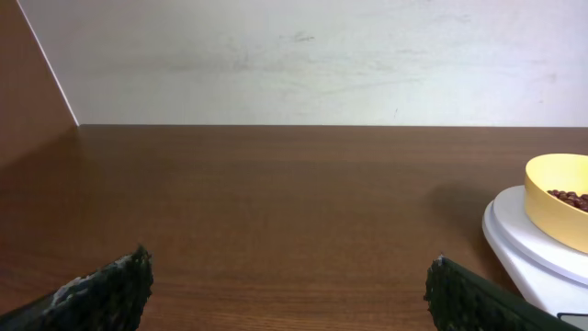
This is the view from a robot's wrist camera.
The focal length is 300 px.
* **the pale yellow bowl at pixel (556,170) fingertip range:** 0.359 m
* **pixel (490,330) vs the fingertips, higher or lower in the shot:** lower
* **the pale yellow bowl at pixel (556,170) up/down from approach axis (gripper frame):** down: 0.072 m
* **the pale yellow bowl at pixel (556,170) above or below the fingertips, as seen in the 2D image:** above
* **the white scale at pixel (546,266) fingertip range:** 0.284 m
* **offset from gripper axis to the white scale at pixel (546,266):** right: 0.224 m and down: 0.123 m
